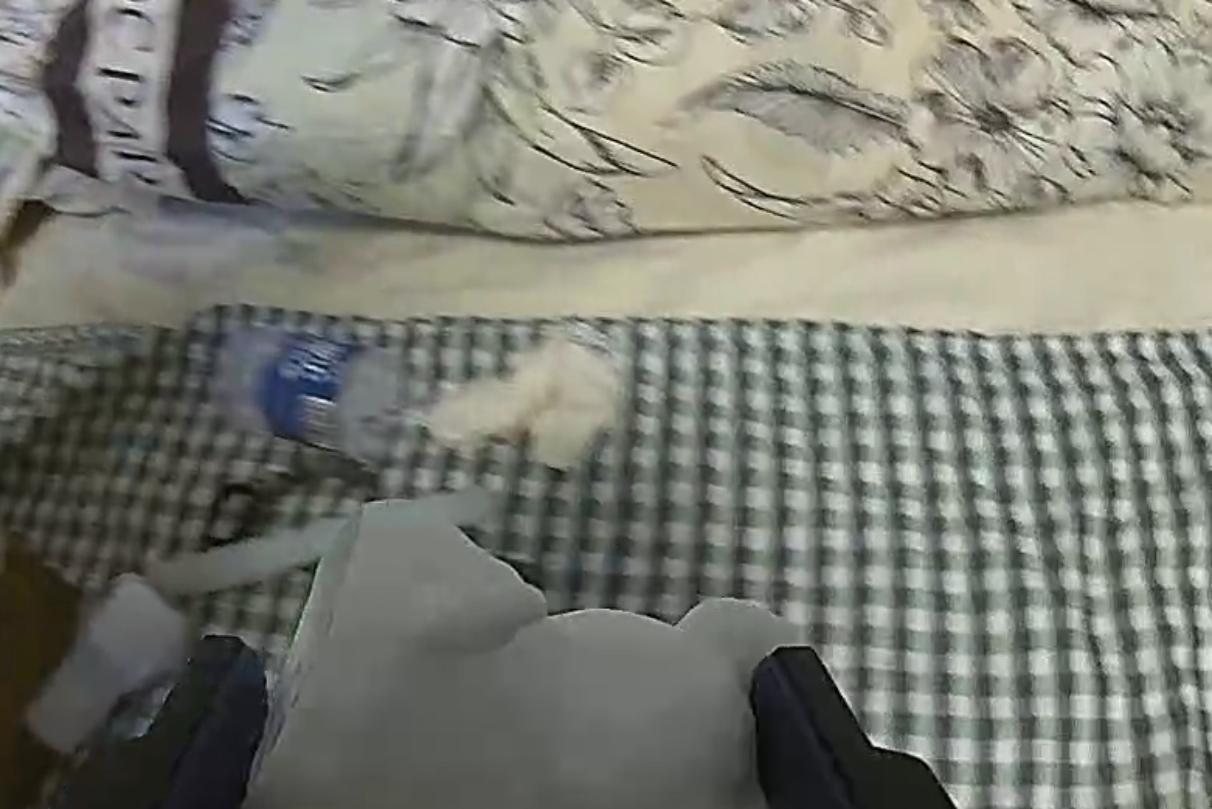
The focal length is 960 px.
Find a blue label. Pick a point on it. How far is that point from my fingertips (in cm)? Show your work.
Where the fingertips would meet: pixel (519, 672), depth ≈ 12.9 cm
Blue label: pixel (308, 371), depth ≈ 48.2 cm
Ahead = object depth − fingertip depth = 48.2 − 12.9 = 35.3 cm
Right of the fingertips ≈ -10.5 cm
Down from the fingertips ≈ -5.5 cm
Total distance = √(ahead² + right² + down²) = √(35.3² + (-10.5)² + (-5.5)²) = 37.2 cm
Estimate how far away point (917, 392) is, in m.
0.458
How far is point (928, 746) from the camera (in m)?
0.351
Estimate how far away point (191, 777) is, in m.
0.084
